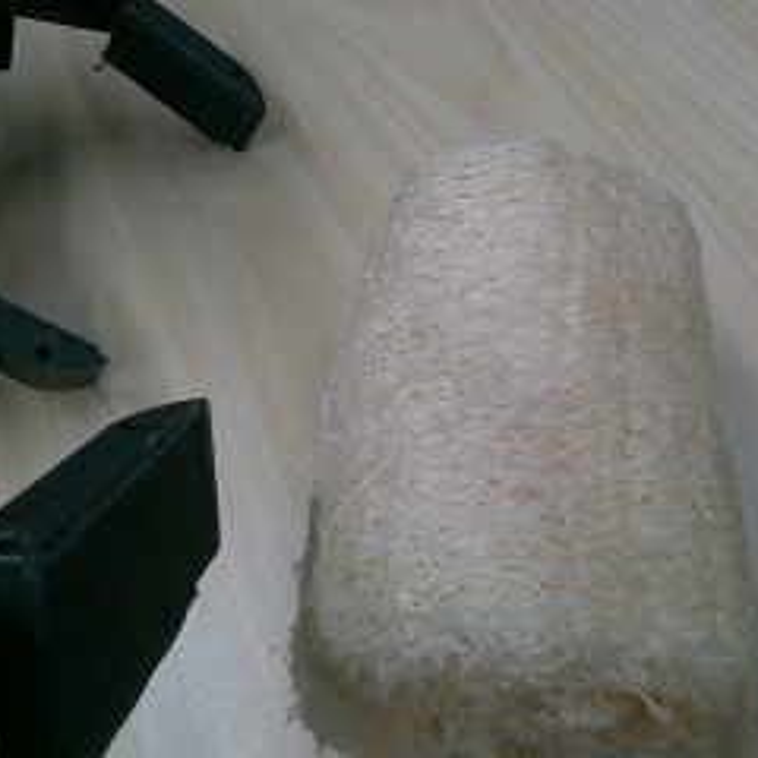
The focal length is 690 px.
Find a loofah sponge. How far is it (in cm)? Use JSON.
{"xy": [532, 459], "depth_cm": 7.9}
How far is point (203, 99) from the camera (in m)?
0.189
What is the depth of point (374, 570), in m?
0.078
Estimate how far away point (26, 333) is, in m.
0.142
